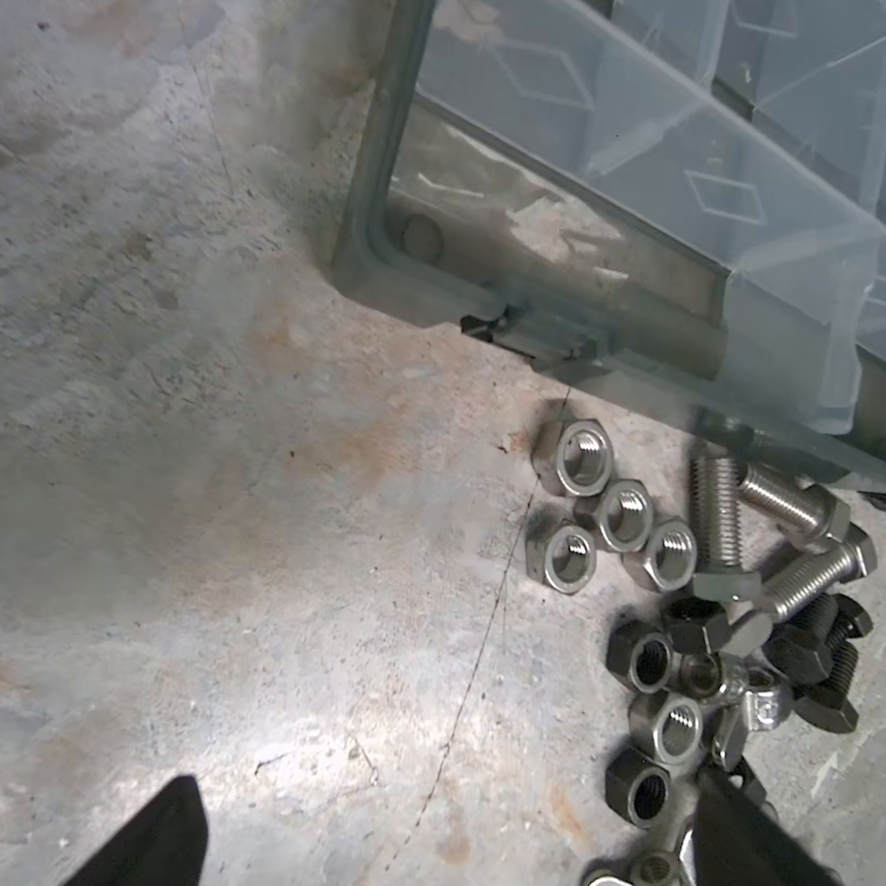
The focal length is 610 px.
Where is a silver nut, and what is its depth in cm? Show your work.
Position in the image: (573, 450)
Endpoints: (530, 458), (613, 458)
Size in pixels = 613 − 530 = 83 px
Actual size ≈ 2.9 cm
Distance from the camera = focal length × actual size ÷ size in pixels = 610 × 2.9 ÷ 83 = 21.3 cm
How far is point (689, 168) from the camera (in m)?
0.180
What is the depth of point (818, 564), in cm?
24.6
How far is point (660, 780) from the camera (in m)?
0.217
